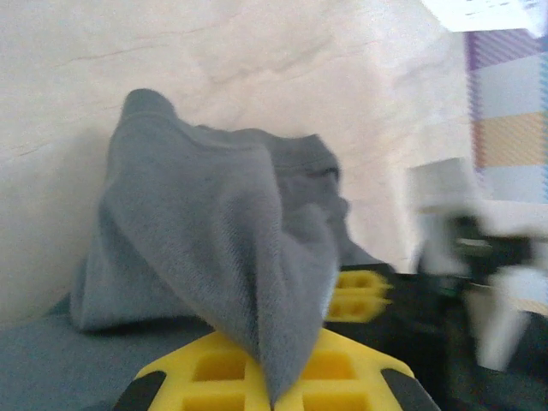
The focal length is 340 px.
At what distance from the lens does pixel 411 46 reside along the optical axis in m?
0.423

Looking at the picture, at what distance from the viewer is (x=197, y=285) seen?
0.252 feet

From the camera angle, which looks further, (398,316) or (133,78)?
(133,78)

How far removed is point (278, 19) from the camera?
29.5 cm

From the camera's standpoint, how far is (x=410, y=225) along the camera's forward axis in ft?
1.461

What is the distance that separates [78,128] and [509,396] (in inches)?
10.22

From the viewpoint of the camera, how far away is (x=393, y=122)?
16.11 inches

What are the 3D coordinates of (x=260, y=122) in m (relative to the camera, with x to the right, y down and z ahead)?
(-0.007, -0.073, 0.289)

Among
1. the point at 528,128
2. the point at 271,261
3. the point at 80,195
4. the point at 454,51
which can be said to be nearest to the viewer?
the point at 271,261

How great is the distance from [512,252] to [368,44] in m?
0.322

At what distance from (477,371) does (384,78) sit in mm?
340

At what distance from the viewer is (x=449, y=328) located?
0.148 m

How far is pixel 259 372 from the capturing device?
0.063 m

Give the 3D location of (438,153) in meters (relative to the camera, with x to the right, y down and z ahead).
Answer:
(0.244, -0.076, 0.481)

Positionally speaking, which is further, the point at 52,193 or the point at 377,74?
the point at 377,74

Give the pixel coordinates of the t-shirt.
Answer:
(214, 248)

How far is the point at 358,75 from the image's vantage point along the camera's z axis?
365 mm

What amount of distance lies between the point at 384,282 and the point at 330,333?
11.1cm
